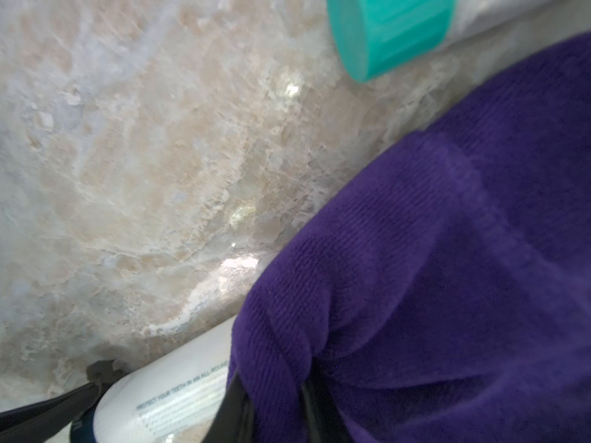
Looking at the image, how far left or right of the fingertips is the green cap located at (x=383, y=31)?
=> right: 2.1 centimeters
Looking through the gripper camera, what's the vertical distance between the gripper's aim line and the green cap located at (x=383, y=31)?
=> up: 9.8 centimeters
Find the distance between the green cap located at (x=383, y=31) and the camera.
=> 5.5 centimeters
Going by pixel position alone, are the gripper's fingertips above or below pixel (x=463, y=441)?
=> above
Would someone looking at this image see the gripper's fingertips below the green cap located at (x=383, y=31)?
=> yes
